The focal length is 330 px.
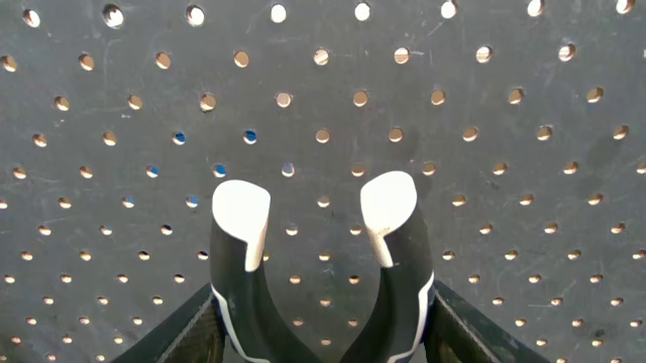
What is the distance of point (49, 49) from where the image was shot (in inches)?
4.17

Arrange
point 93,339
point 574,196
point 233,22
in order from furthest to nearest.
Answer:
point 93,339, point 574,196, point 233,22

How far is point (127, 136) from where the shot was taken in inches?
4.63

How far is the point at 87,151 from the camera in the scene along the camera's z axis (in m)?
0.12

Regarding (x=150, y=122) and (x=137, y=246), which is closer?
(x=150, y=122)

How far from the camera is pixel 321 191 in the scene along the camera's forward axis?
126 millimetres

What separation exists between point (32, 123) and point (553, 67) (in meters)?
0.18

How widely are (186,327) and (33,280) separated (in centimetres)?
11.8

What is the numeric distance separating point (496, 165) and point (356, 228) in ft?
0.19

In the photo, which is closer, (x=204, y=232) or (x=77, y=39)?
(x=77, y=39)

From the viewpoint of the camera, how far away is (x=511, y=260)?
13.7 cm

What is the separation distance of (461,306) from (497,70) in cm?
7.8

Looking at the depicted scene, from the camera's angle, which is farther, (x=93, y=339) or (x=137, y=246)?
(x=93, y=339)

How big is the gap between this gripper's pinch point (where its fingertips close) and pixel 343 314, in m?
0.06

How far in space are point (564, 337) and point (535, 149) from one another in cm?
10.0

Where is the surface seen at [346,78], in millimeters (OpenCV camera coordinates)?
(10, -35, 109)

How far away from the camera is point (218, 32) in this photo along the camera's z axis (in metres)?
0.10

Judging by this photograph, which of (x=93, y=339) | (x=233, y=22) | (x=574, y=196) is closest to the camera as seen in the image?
(x=233, y=22)

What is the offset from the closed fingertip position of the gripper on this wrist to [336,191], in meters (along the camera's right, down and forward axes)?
(0.008, -0.032, 0.029)

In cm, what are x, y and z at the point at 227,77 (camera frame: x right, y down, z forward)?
(-3.0, -3.5, 10.9)

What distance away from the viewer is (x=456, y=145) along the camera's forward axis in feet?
0.39

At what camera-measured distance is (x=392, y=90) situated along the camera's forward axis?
110mm

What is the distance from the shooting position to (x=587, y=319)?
0.15 meters

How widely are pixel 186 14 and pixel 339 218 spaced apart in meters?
0.09

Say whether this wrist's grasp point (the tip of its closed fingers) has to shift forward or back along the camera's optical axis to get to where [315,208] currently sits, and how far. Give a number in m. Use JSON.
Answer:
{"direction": "forward", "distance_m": 0.032}

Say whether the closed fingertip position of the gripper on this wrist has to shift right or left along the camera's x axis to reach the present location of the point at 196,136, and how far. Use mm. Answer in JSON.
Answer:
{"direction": "left", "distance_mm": 43}

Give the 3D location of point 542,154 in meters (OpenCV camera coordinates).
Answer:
(0.083, -0.010, 0.119)
